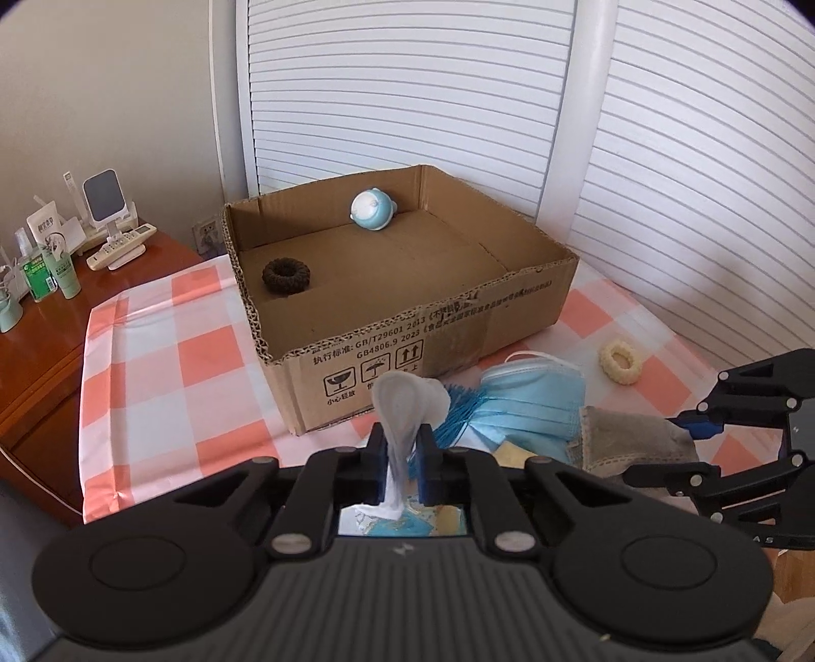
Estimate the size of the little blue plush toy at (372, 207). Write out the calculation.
Actual span ≈ 4.6 cm
Edge pixels: (360, 226), (384, 192)
Apparent span = √((384 - 360)² + (226 - 192)²) = 42 px
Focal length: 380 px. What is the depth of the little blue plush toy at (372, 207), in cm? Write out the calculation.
Distance from the camera = focal length × actual span / apparent span = 380 × 4.6 / 42 = 41.6 cm
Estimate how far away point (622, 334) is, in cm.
33.8
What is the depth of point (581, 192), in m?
0.44
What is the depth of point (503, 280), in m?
0.25
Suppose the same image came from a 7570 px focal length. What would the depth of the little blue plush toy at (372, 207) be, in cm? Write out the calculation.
Distance from the camera = focal length × actual span / apparent span = 7570 × 4.6 / 42 = 829.1 cm
